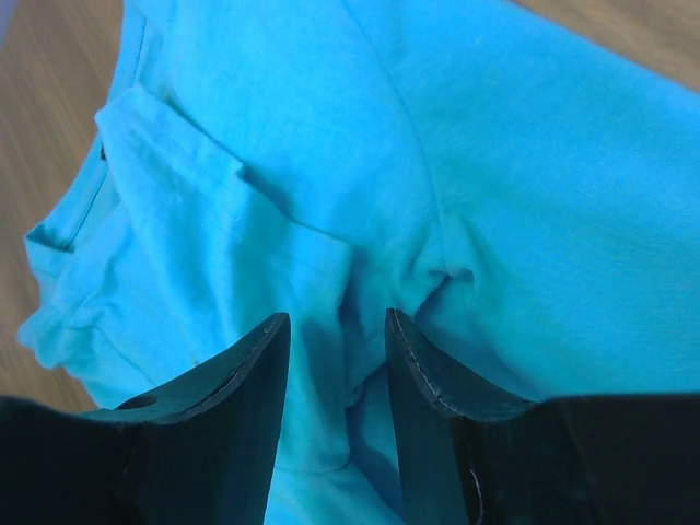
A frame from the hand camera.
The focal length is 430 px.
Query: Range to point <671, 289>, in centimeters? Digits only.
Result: 10.6
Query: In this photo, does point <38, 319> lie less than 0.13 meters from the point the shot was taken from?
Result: No.
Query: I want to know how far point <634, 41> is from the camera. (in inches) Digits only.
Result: 4.5
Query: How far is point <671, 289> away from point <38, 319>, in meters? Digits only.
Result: 0.300
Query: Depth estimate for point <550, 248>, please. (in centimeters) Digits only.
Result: 12.0
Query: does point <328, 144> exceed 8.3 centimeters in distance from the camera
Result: Yes.
